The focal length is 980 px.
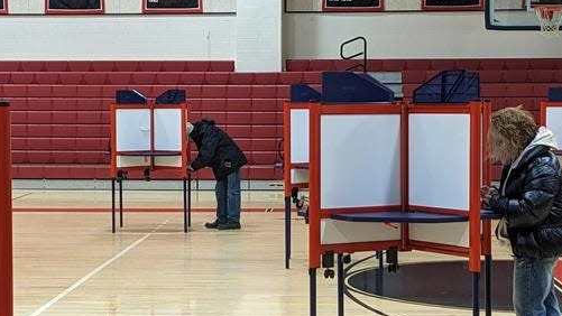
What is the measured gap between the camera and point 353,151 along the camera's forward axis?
4.72 meters

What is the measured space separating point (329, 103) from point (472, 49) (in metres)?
14.8

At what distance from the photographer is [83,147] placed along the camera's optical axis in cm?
1765

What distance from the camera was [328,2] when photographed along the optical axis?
18993 millimetres

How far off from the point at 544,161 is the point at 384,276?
3.85 meters

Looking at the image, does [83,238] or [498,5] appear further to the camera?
[498,5]

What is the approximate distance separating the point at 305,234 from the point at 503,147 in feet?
22.6

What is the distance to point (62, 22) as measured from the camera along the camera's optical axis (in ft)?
62.2

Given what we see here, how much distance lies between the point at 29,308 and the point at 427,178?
11.4ft

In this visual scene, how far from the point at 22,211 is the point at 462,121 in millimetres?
10204

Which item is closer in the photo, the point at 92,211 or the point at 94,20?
the point at 92,211

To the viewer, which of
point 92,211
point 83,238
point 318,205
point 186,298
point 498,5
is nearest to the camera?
point 318,205

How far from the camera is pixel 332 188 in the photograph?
466cm

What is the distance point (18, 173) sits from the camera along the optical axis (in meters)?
17.3

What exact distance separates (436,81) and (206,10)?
14452 millimetres

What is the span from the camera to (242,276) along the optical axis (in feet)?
27.9

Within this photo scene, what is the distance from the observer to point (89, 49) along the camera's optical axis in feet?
62.6

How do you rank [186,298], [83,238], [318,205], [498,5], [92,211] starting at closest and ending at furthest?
[318,205] → [186,298] → [83,238] → [92,211] → [498,5]

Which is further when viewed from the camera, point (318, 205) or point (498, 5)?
point (498, 5)

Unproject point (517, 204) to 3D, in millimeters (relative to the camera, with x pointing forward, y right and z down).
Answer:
(4571, 1090, 214)

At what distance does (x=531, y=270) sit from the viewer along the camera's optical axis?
472cm

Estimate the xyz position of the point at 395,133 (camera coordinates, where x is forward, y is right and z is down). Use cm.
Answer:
(484, 56, -12)

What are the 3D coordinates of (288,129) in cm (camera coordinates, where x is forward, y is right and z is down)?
(899, 7, -26)
